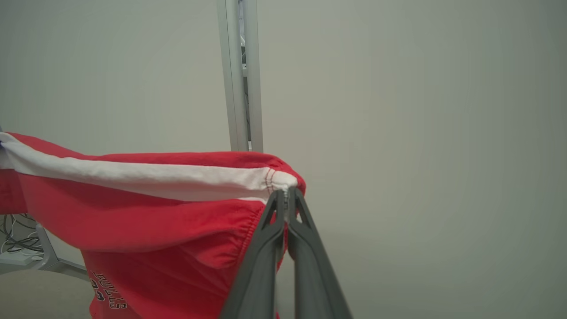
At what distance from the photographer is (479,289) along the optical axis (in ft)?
1.379

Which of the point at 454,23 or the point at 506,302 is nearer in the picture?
the point at 454,23

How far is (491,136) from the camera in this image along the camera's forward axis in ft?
1.132

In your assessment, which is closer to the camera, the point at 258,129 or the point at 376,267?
the point at 258,129

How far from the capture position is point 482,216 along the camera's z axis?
1.255ft

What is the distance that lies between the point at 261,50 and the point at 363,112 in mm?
223

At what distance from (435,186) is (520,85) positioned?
0.642ft

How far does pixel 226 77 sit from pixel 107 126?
34.3 centimetres

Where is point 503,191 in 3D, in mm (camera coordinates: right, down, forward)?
(376, 25, 359)

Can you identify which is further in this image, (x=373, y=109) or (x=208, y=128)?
(x=208, y=128)

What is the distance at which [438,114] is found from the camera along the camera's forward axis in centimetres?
36.6

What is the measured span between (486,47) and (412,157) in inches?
7.71

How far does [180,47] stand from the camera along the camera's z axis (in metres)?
0.413

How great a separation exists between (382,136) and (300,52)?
216 millimetres

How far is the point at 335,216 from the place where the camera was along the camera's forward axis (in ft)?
1.629

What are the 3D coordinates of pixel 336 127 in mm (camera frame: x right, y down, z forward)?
(103, -95, 423)

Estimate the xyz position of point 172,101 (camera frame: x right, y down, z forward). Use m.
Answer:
(-0.232, -0.159, 0.455)

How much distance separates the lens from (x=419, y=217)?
0.427 m

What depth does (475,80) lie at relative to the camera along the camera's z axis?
33.2cm

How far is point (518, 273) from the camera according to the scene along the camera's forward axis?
1.258 feet

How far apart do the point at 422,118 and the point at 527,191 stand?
21.0 centimetres
